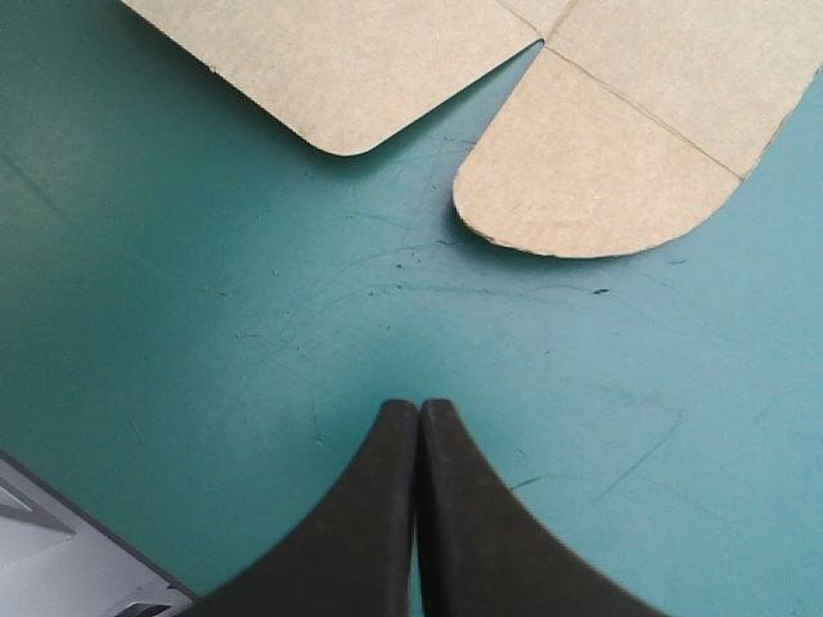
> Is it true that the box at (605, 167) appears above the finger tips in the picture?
yes
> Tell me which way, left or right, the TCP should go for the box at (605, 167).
right
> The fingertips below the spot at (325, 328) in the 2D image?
yes
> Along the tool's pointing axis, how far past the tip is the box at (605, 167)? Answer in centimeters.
about 15 cm
